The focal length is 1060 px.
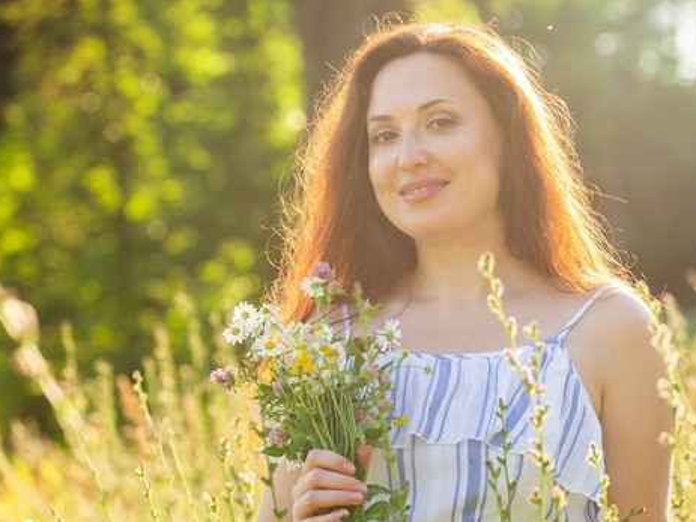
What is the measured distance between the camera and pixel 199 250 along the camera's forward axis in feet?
41.0

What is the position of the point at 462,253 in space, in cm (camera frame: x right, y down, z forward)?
(27, -2, 249)

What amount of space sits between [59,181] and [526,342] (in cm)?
1135

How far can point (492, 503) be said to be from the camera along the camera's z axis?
211 centimetres

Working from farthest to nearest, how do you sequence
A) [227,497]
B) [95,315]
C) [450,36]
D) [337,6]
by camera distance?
[95,315], [337,6], [450,36], [227,497]

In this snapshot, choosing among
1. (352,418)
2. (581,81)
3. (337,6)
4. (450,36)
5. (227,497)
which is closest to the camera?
(227,497)

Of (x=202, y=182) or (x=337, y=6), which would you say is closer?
(x=337, y=6)

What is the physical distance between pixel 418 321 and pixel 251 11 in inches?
401

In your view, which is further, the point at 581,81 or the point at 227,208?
the point at 581,81

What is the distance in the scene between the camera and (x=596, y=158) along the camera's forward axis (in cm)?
1889

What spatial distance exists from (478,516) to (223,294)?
23.4ft

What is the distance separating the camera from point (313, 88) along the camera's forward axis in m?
9.45

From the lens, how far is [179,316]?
35.7 feet

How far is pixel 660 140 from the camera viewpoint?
19.9m

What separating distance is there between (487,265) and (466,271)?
1.15m

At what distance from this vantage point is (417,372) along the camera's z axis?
2.32 meters

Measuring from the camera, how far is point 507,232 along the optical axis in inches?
99.5

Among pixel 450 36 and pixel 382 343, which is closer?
pixel 382 343

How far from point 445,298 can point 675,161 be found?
18316 millimetres

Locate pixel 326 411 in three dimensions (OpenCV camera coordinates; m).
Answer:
(-0.04, 0.27, 1.90)

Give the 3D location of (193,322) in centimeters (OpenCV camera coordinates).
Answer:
(-49, 19, 333)

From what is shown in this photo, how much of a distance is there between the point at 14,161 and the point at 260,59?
10.5ft

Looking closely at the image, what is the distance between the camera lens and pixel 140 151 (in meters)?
13.0
